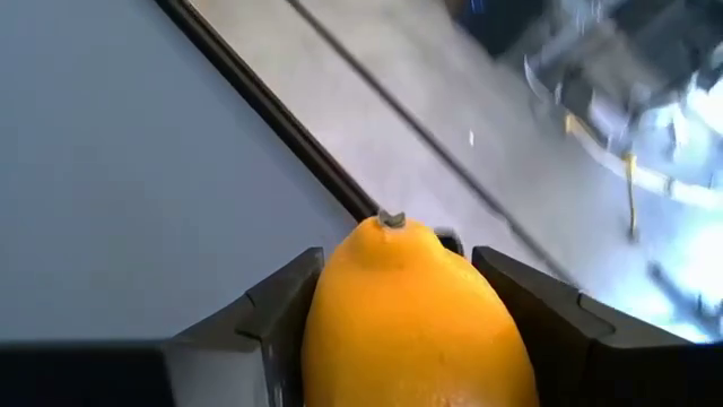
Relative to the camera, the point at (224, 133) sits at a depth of 0.4 m.
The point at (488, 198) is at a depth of 1.9 m.
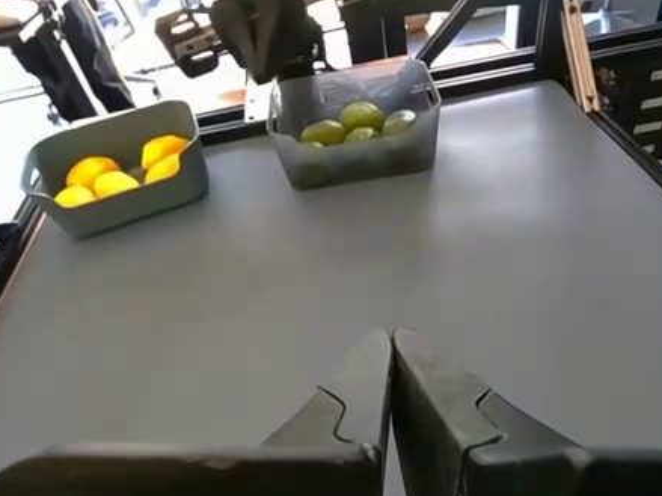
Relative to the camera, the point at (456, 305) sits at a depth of 0.4 m.
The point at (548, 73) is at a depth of 0.7 m.
